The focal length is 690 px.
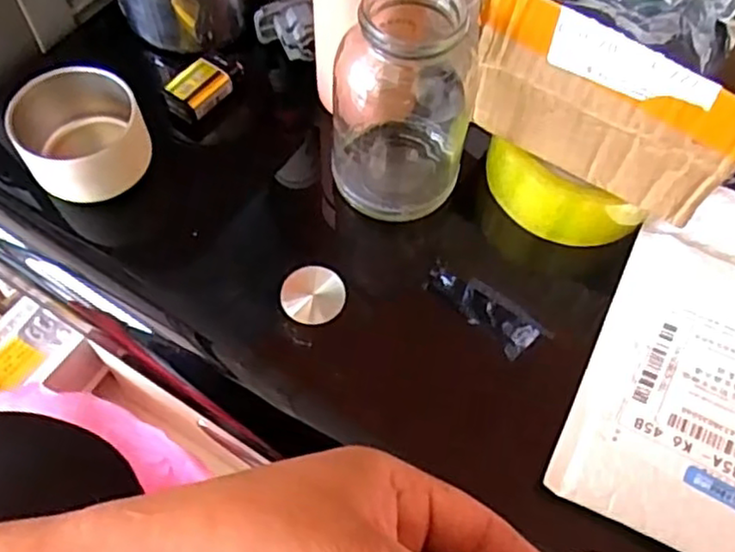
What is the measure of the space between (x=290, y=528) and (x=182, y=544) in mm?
27

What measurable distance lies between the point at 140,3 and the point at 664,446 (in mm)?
388

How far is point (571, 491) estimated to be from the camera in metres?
0.320

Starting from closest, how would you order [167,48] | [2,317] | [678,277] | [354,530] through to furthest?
[354,530], [678,277], [167,48], [2,317]

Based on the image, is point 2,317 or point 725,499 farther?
point 2,317

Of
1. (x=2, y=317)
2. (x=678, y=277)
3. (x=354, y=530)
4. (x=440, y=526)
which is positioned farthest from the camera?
(x=2, y=317)

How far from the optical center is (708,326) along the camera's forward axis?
0.357 meters

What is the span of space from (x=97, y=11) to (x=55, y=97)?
0.397ft

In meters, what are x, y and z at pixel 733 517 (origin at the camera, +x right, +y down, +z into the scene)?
(0.165, 0.109, 0.305)

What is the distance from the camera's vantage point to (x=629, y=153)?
329mm

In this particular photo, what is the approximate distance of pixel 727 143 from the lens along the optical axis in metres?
0.293

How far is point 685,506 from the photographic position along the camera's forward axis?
309 mm

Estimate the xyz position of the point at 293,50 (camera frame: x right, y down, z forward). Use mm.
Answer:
(-47, -145, 444)

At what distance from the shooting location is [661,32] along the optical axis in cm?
27.9

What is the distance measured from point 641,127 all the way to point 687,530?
0.184 metres

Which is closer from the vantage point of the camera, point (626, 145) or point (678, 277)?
point (626, 145)

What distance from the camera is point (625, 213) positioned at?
372mm

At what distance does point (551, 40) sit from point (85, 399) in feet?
1.104

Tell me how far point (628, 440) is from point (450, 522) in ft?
0.463

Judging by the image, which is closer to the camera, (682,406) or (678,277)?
(682,406)

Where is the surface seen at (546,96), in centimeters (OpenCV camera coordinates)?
(8.7, -8.7, 33.1)

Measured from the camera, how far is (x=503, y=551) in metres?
0.230

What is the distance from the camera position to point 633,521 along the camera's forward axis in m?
0.313
